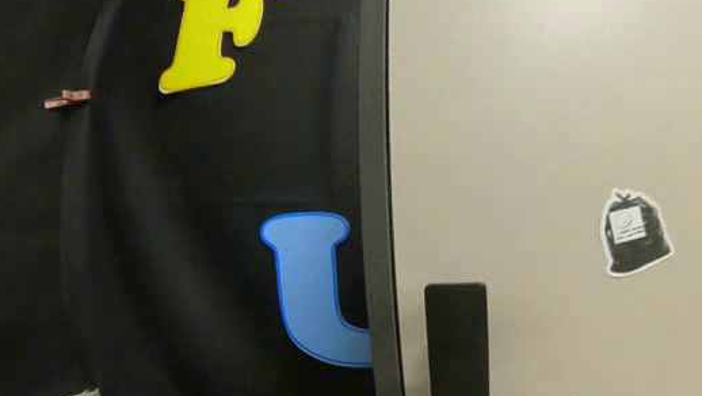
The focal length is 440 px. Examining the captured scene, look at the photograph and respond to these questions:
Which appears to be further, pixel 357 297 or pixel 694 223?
pixel 357 297

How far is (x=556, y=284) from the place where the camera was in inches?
8.15

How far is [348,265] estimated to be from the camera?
2.391 ft

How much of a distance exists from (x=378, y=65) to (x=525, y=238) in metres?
0.14

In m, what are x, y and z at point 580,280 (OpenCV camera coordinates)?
(0.117, 0.048, 0.203)

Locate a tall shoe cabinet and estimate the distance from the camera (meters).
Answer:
(640, 246), 0.193 meters

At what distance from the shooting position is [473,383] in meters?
0.22

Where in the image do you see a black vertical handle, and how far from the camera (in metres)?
(457, 387), 0.222 metres

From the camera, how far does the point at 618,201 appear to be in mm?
198

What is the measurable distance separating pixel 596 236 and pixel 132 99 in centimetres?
91.7

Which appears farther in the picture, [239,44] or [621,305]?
[239,44]

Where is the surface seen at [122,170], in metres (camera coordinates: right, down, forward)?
(-0.476, -0.074, 0.831)

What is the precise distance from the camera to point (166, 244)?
803 mm

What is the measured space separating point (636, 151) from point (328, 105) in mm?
606

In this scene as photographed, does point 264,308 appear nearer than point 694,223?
No

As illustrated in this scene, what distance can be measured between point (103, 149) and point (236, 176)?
344mm

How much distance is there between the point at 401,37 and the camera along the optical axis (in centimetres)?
24.1

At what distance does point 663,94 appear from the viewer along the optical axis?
0.19m

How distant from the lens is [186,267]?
0.79 meters
